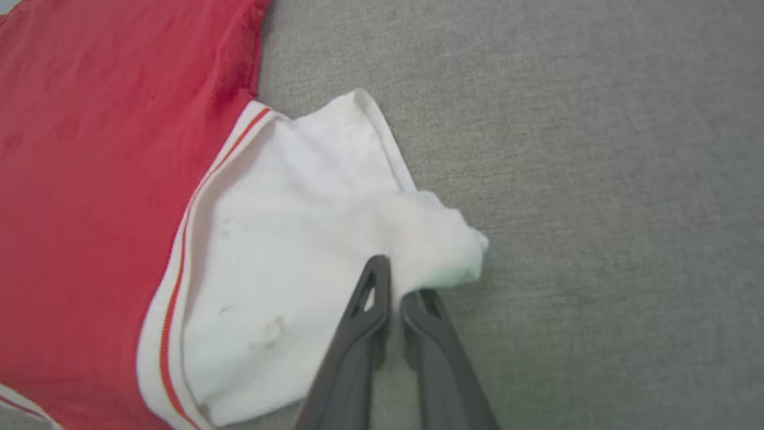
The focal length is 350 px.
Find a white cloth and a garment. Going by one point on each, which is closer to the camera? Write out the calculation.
White cloth: at (321, 206), depth ~ 14.6 cm
Garment: at (86, 117), depth ~ 21.4 cm
Compare the depths: 14.6 < 21.4
Closer to the camera: white cloth
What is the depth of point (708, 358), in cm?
11.2
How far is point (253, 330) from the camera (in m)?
0.14
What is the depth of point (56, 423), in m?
0.16
